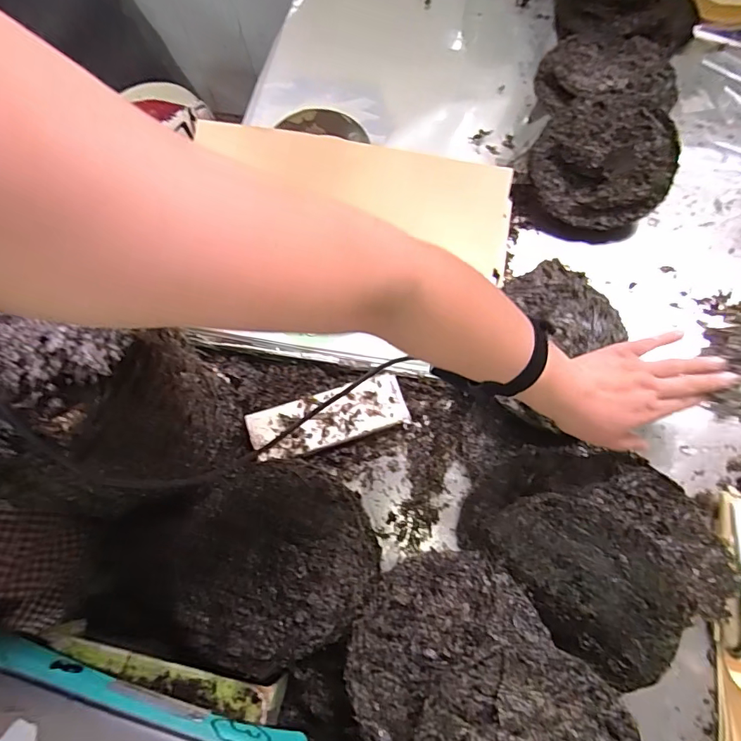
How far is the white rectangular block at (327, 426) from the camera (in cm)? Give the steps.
Endpoints: (250, 443), (402, 396)
Real span ≈ 21.0 cm
Span in the image = sqrt((402 - 250)^2 + (443 - 396)^2) = 159 px
Focal length ≈ 460 px
Distance = focal length * real span / span in the image = 460 * 21.0 / 159 = 60.8 cm
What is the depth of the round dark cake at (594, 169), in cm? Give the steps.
Endpoints: (527, 166), (679, 166)
Real span ≈ 22.0 cm
Span in the image = 679 - 527 = 152 px
Distance = focal length * real span / span in the image = 460 * 22.0 / 152 = 66.6 cm
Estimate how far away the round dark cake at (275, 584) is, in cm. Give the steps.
Endpoints: (268, 462), (268, 680)
Real span ≈ 22.6 cm
Span in the image = 680 - 462 = 218 px
Distance = focal length * real span / span in the image = 460 * 22.6 / 218 = 47.7 cm
